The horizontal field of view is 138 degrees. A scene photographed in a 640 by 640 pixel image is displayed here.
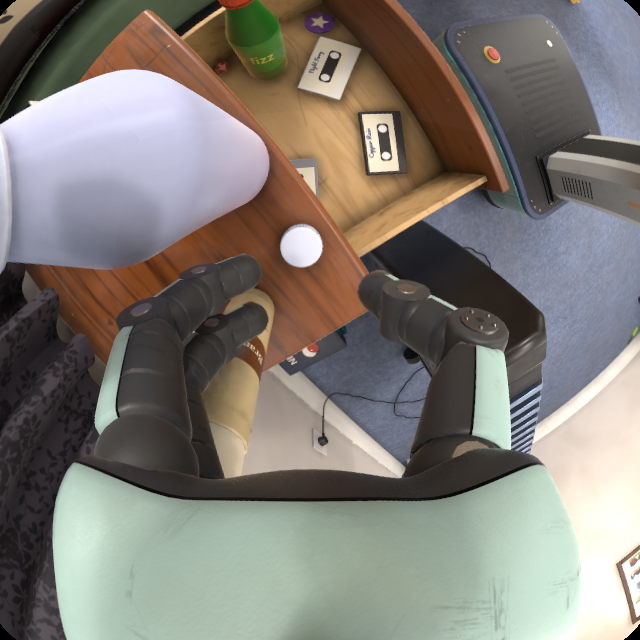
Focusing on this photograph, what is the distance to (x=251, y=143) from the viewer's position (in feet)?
0.445

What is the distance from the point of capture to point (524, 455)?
0.109ft

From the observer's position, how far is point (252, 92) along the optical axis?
0.913 ft

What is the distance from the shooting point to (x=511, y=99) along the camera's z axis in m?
0.344

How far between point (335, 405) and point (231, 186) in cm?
115.4

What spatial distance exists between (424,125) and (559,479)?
2.263 meters

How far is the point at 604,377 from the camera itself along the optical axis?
1.256 meters

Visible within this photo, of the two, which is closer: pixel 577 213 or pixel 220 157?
pixel 220 157

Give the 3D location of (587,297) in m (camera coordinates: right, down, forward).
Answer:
(1.460, -0.123, 0.923)

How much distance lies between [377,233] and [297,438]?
2.347ft

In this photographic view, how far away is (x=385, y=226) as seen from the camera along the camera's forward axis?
0.313 metres

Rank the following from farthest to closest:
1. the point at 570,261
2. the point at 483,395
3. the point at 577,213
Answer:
the point at 570,261, the point at 577,213, the point at 483,395

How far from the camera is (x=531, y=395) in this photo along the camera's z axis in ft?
0.757

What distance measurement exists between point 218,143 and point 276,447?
0.756m

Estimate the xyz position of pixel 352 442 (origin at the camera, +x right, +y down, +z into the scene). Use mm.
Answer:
(151, 570, 1144)

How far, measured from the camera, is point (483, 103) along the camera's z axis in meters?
0.366

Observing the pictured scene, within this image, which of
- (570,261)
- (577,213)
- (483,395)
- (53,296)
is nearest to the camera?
(483,395)

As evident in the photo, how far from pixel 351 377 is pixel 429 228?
2.428ft

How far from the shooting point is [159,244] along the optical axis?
0.078m

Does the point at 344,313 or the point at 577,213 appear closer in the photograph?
the point at 344,313

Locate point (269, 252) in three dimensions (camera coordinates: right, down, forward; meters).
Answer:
(-0.049, -0.065, 0.248)

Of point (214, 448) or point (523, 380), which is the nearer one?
point (214, 448)

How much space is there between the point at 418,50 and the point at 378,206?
0.243 metres
